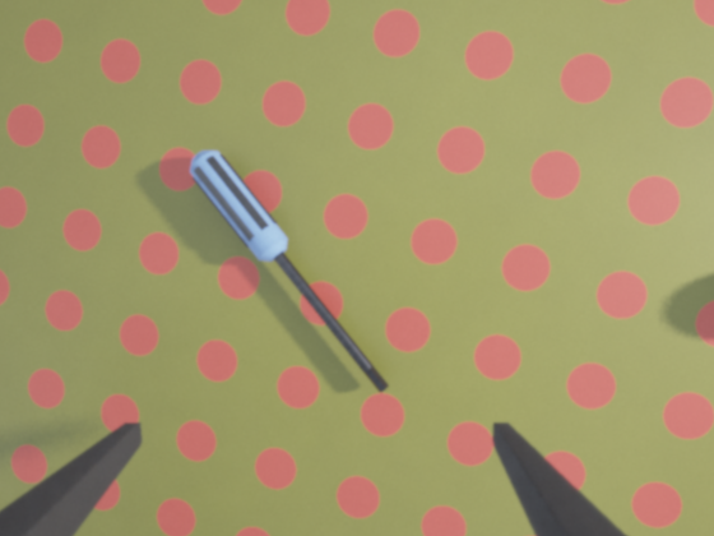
depth reading for the screwdriver seen at [267, 240]: 19.4 centimetres
range the point at [412, 112] to the screwdriver seen at [267, 240]: 7.4 centimetres
dist the point at [386, 319] to the point at [371, 320]: 0.6 centimetres
distance from camera to the point at [518, 411]: 19.7 centimetres
